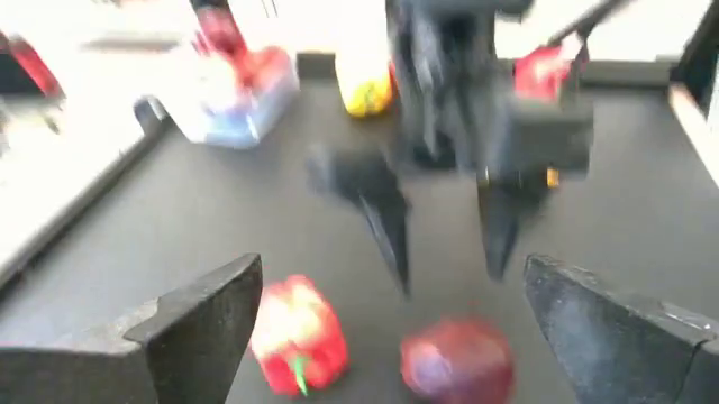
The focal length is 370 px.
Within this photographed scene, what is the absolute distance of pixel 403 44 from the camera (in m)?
0.227

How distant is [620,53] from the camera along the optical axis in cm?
55.5

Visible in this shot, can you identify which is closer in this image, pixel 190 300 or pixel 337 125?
pixel 190 300

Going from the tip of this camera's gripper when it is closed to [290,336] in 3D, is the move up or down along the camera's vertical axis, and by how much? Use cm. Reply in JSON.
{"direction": "down", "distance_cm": 7.3}

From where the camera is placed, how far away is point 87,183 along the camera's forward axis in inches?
17.86

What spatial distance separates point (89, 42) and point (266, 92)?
3.599m

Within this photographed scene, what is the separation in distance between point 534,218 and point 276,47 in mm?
413

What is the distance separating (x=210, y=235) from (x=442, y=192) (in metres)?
0.262

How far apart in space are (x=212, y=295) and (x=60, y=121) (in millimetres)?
2907

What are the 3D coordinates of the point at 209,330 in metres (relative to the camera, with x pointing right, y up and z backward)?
(-0.032, -0.027, -0.077)

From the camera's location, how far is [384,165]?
21.3 centimetres

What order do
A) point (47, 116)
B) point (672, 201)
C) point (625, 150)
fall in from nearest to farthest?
point (672, 201), point (625, 150), point (47, 116)

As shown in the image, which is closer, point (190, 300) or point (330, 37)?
point (190, 300)

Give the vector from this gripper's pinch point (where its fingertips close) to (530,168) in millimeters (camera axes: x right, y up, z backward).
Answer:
(74, 37, -72)

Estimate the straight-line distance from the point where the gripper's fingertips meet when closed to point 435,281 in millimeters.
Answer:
242

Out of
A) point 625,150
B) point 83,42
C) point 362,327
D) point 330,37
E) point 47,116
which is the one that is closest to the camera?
point 362,327

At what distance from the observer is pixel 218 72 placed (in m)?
0.451

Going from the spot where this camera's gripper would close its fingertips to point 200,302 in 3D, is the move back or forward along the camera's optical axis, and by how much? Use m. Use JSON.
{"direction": "back", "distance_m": 0.036}

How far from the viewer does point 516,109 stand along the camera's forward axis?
168 millimetres

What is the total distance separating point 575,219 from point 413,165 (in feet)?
0.752

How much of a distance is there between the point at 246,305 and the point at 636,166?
47.6cm

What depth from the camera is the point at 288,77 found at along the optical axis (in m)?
0.537

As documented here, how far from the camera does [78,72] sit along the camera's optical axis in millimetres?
2664

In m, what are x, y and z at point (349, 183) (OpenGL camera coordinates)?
(-0.007, 0.012, -0.203)

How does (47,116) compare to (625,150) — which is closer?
(625,150)

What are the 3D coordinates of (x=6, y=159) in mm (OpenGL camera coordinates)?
(-1991, 252, -2012)

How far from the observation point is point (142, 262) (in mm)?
383
